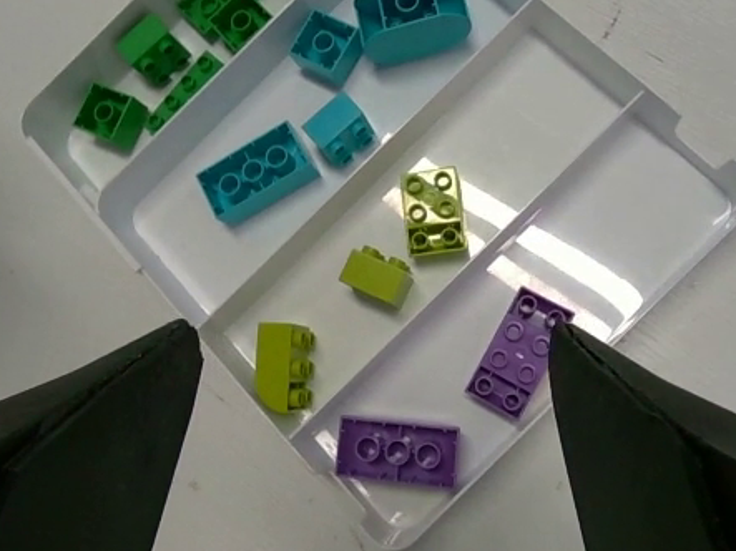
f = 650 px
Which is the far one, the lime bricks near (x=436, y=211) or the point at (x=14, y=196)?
the point at (x=14, y=196)

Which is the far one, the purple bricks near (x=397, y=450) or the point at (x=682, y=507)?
the purple bricks near (x=397, y=450)

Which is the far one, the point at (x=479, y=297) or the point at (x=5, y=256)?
the point at (x=5, y=256)

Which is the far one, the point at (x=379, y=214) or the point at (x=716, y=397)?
the point at (x=379, y=214)

